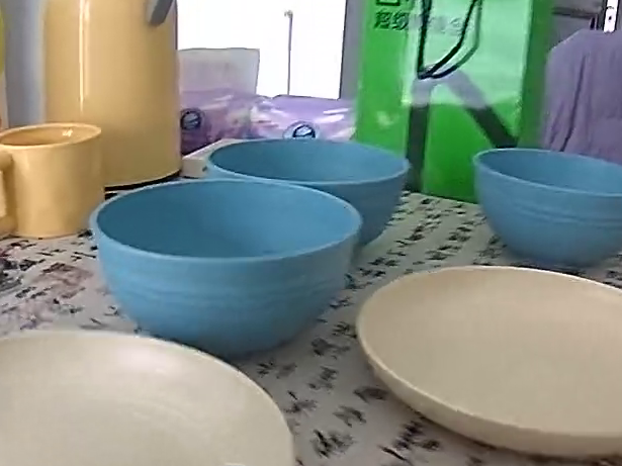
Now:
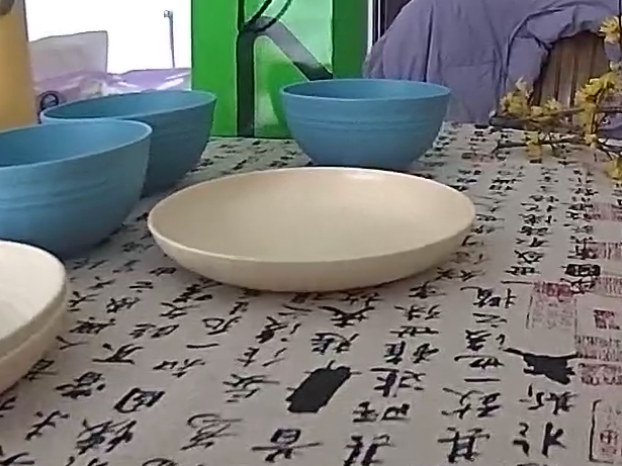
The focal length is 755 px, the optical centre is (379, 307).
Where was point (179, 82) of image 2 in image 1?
[343, 121]
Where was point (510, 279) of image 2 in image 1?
out of view
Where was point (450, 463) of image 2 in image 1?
out of view
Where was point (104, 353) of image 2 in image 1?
out of view
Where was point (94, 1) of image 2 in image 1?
out of view
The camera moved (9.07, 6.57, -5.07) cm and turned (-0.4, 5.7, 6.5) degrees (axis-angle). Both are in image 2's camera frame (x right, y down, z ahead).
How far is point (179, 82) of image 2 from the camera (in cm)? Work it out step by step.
In image 1: (343, 121)
Lens distortion: too large to triangulate
Estimated depth ≈ 84.2 cm
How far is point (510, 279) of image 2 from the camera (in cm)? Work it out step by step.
In image 1: out of view, so can't triangulate
Estimated depth ≈ 42.5 cm
